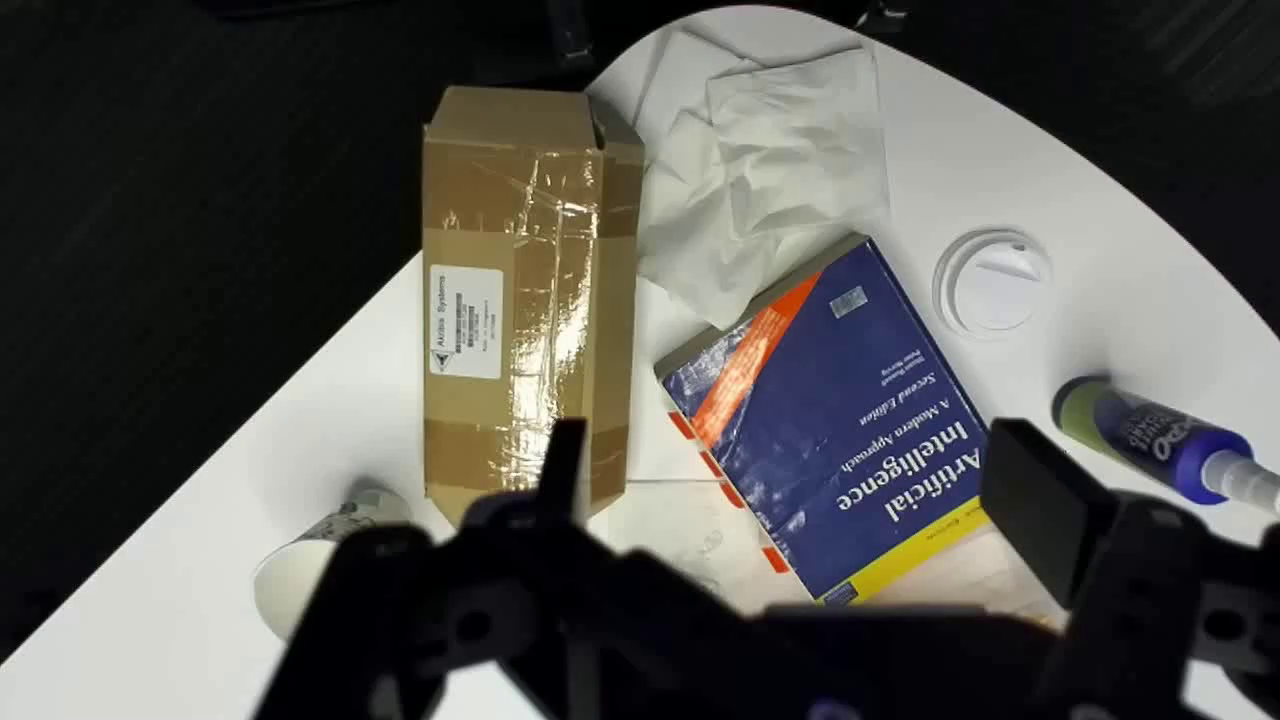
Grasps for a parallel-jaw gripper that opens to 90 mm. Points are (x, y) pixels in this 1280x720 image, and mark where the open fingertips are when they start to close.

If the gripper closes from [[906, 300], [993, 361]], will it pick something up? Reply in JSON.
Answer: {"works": false, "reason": "slips"}

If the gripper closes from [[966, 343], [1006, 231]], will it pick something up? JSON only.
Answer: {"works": true}

